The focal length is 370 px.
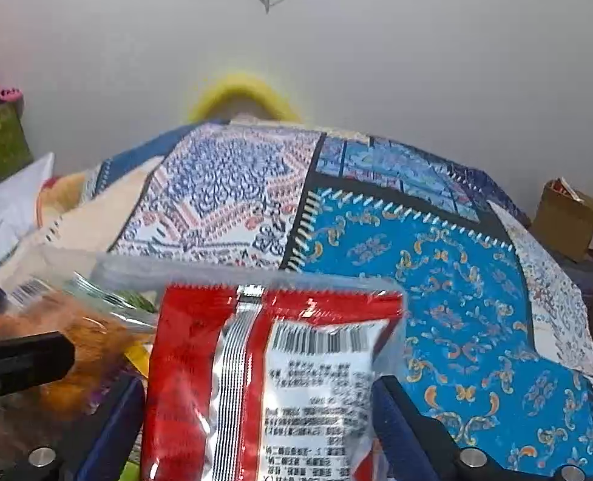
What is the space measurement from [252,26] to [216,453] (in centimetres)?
120.3

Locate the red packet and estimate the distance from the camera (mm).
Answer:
[266, 433], 80 mm

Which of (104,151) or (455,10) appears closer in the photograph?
(455,10)

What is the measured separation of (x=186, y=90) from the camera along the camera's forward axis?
118.0 cm

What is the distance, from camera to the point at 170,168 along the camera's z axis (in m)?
0.393

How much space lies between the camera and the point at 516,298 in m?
0.301

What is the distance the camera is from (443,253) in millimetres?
329

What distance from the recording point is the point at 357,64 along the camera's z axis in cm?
106.6

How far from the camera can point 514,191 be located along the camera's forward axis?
120.6 centimetres

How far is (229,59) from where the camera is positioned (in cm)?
110.6

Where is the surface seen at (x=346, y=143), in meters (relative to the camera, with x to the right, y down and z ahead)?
(0.064, -0.124, 0.466)

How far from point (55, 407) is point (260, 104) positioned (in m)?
1.168

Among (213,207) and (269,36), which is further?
(269,36)

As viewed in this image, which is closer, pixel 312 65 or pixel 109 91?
pixel 312 65

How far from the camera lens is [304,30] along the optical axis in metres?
1.024

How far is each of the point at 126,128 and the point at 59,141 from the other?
359 mm

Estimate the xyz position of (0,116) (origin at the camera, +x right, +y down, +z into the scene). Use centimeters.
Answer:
(-118.2, -56.7, 113.1)

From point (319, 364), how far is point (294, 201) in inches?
10.68
